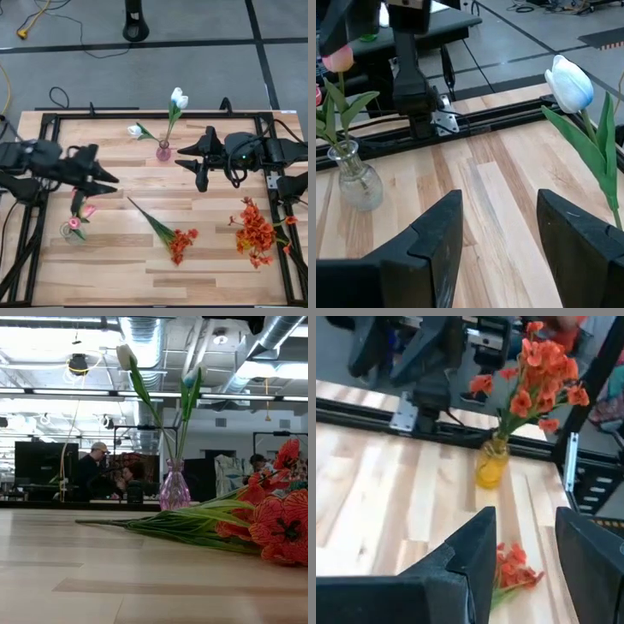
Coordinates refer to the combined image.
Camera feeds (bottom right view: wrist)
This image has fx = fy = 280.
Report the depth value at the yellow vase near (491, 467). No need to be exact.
60 centimeters.

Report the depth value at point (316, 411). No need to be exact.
68 centimeters.

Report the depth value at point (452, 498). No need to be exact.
58 centimeters.

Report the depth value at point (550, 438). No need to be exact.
84 centimeters.

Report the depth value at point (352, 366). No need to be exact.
22 centimeters.

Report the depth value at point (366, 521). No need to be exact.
50 centimeters.

